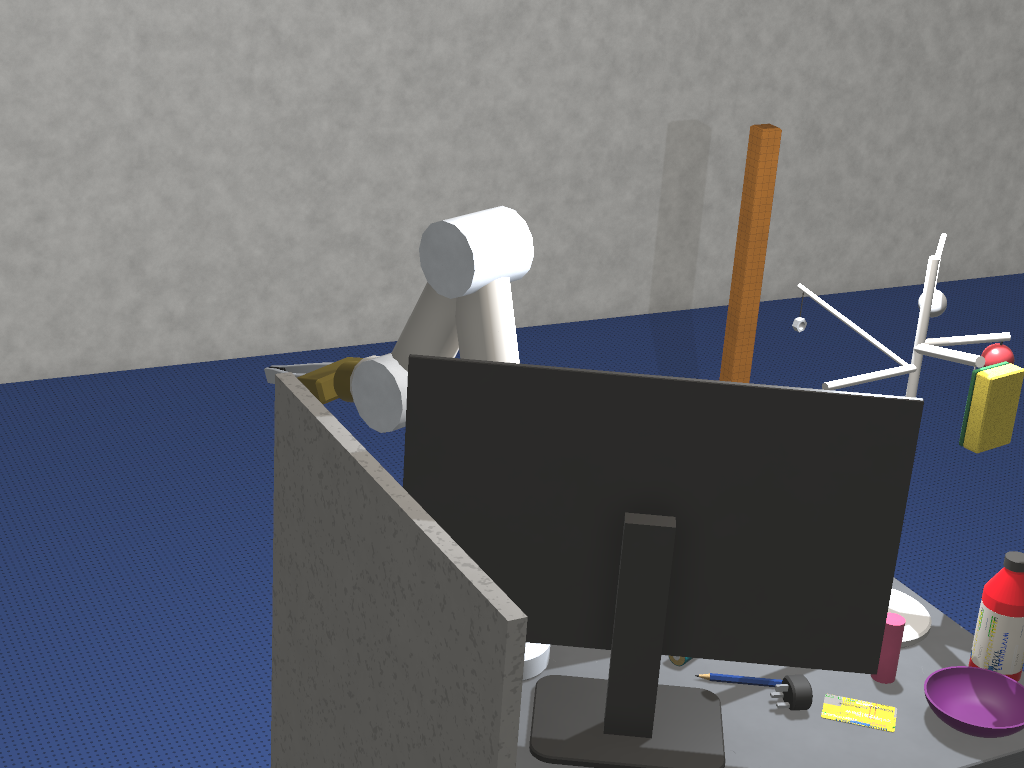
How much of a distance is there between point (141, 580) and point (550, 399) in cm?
201.5

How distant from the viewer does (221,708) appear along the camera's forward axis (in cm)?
318.5

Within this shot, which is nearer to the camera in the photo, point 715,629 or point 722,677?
point 715,629

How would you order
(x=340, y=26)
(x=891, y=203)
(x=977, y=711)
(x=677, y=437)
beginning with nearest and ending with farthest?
(x=677, y=437) → (x=977, y=711) → (x=340, y=26) → (x=891, y=203)

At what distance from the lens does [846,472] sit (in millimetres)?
1813

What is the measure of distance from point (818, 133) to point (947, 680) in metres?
3.472

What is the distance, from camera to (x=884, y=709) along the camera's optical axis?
6.661ft

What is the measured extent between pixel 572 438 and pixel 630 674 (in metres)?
0.285

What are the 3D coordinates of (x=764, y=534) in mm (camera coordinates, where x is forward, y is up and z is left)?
(1849, -164, -275)

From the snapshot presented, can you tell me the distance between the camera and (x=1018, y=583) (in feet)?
6.755

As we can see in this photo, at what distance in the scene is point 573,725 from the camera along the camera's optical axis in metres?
1.942

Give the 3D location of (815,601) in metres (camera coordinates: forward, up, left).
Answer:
(1.876, -0.240, -0.335)

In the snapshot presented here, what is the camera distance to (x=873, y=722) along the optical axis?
2003 mm

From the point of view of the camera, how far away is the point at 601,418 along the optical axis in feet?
5.935

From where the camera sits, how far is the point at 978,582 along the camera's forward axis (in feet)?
12.561

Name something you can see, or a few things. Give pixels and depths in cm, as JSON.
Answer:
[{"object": "charger", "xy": [794, 693], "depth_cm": 199.9}, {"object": "bottle", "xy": [1002, 621], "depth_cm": 206.7}]

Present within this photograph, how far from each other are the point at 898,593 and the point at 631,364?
2.660 meters
